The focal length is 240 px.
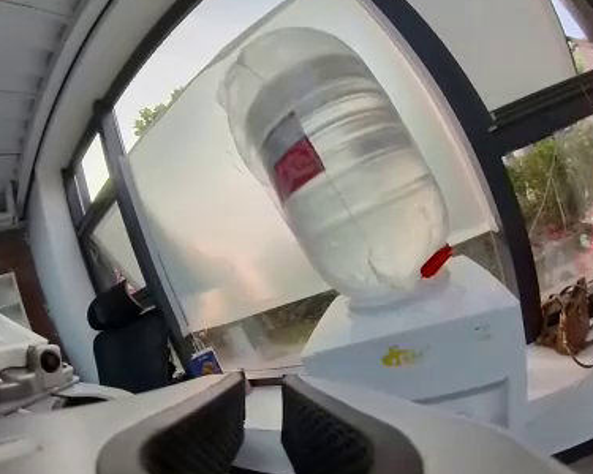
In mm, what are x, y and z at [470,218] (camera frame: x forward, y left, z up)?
(740, -590, 71)

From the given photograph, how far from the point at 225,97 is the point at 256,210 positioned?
675 mm

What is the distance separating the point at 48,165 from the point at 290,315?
245.5cm

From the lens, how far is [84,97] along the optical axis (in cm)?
118.4

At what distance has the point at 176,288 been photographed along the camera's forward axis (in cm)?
131.1

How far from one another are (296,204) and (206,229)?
91.9cm

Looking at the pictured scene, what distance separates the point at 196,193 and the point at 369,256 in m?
1.068

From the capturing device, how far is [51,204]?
1.475 m

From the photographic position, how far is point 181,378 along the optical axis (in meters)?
1.248

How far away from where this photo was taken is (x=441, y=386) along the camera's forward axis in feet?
0.819

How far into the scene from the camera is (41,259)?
5.218 ft

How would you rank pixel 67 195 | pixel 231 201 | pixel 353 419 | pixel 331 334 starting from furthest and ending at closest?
pixel 67 195, pixel 231 201, pixel 331 334, pixel 353 419

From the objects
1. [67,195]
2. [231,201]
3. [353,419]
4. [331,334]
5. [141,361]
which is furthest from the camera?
[67,195]

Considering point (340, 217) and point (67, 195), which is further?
point (67, 195)

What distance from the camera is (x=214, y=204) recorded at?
1.117 metres

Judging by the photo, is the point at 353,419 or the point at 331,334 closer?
the point at 353,419

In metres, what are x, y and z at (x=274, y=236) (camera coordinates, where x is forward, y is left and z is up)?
(1.020, 0.094, 0.004)

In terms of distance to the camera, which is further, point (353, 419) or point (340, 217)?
point (340, 217)

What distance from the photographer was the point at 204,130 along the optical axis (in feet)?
3.535

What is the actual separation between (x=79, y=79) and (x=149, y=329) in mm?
1657

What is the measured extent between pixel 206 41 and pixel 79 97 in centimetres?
104.2

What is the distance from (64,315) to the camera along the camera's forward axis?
149.5 cm

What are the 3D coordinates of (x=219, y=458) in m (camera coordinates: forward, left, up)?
(0.064, 0.027, -0.083)
